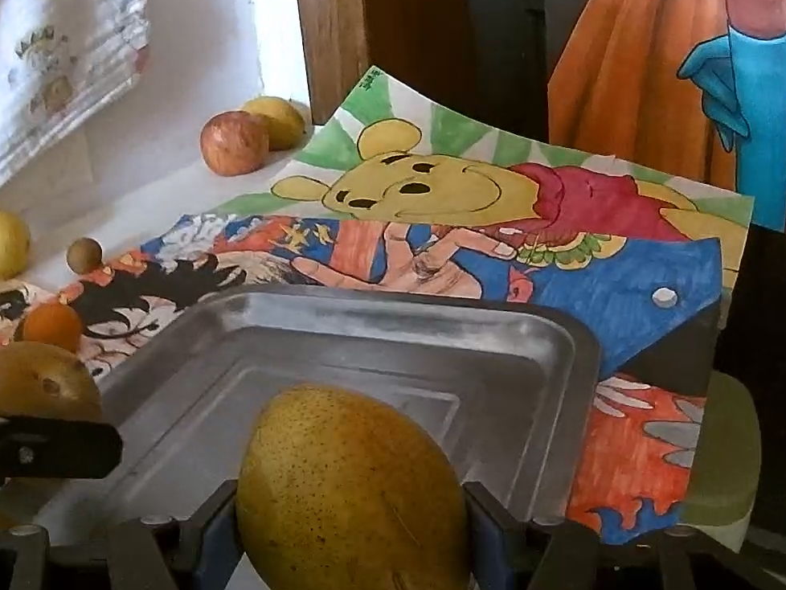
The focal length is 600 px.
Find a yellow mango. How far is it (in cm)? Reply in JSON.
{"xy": [351, 520], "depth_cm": 10.9}
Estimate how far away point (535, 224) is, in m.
0.370
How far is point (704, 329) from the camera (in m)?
0.216
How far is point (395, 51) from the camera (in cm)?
55.6
